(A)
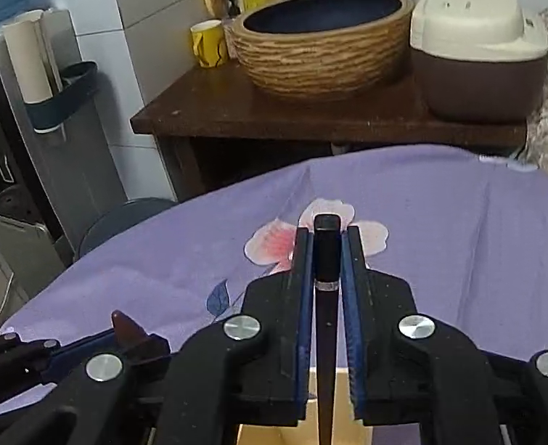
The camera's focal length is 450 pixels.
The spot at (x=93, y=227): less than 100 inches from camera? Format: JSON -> {"answer": true}
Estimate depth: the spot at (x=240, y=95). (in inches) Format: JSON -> {"answer_in": 36.3}
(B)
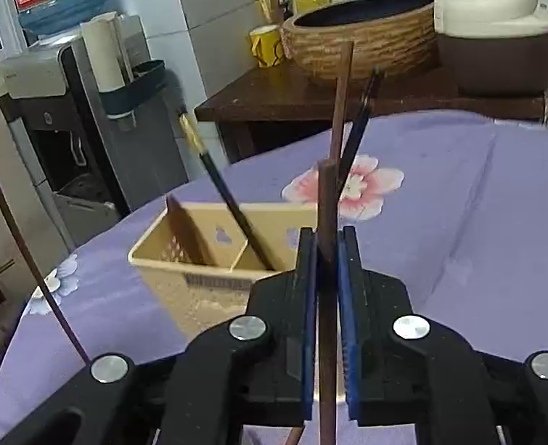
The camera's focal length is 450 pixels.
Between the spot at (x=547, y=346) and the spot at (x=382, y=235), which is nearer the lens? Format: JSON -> {"answer": "spot at (x=547, y=346)"}
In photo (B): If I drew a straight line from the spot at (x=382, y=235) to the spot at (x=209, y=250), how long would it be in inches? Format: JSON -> {"answer_in": 8.5}
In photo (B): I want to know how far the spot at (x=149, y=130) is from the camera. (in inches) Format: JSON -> {"answer_in": 46.2}
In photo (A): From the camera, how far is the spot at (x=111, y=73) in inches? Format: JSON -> {"answer_in": 37.5}
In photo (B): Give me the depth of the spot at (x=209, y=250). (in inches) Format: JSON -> {"answer_in": 14.6}
